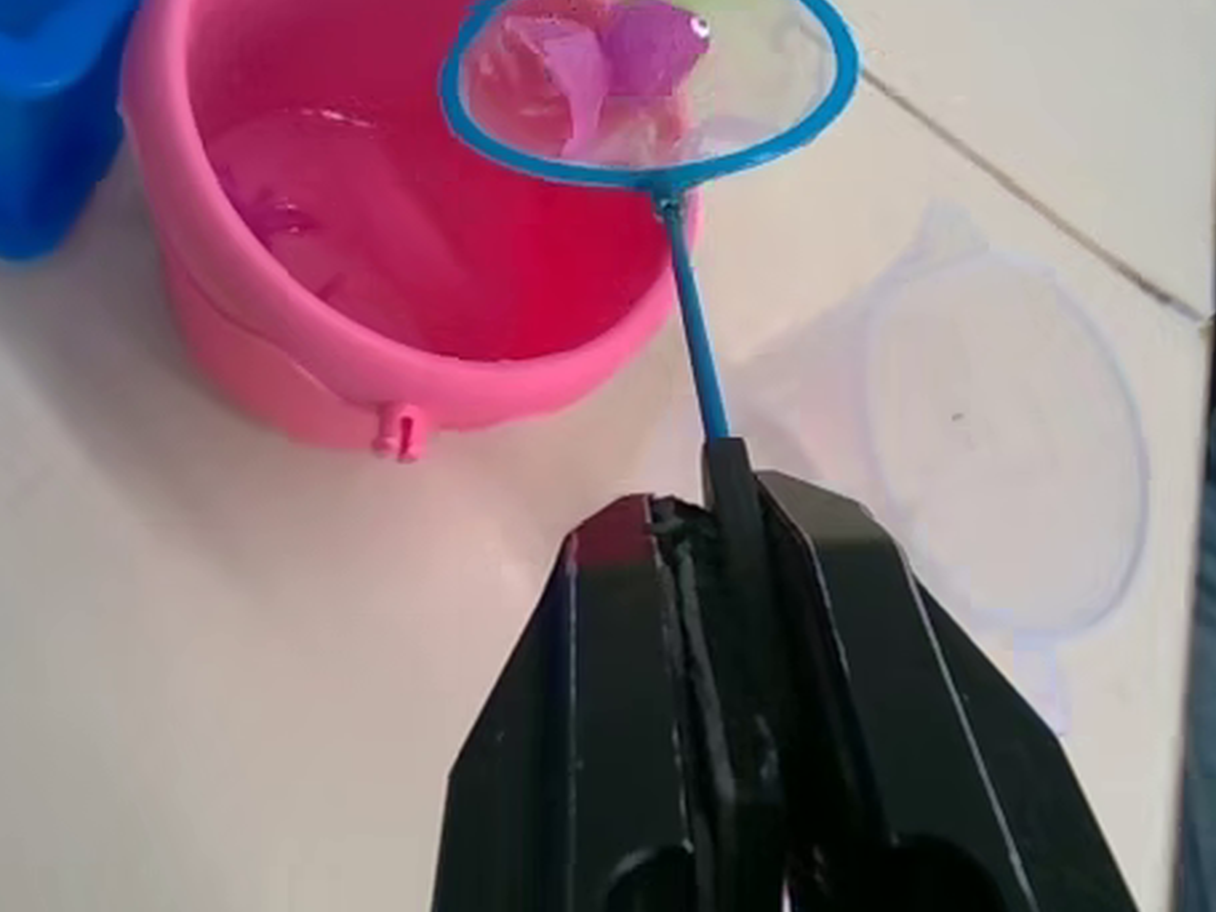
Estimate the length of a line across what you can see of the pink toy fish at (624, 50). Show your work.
Actual span ≈ 3.0 cm
Edge pixels: (553, 82), (700, 18)
Apparent span = √((700 − 553)² + (82 − 18)²) = 160 px
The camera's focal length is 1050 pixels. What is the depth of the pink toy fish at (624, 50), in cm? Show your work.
Distance = focal length × actual span / apparent span = 1050 × 3.0 / 160 = 19.7 cm
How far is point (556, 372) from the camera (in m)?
0.20
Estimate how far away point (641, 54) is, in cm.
19.3
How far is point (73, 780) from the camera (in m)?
0.23
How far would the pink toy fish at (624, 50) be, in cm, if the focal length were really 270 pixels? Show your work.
Distance = focal length × actual span / apparent span = 270 × 3.0 / 160 = 5.1 cm
